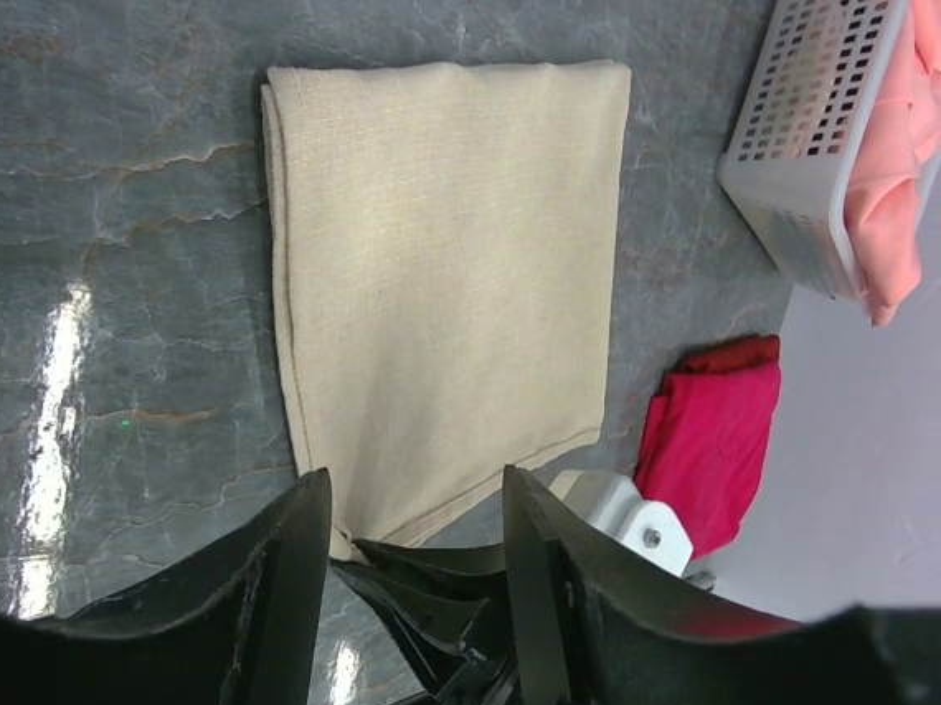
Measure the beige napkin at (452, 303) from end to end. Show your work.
Real span ≈ 24.5 cm
Opposite edges: (445, 64), (459, 511)
Span in pixels = sqrt((459 - 445)^2 + (511 - 64)^2) = 447 px
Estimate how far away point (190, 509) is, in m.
0.262
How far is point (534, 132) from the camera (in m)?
0.327
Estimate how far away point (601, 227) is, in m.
0.391
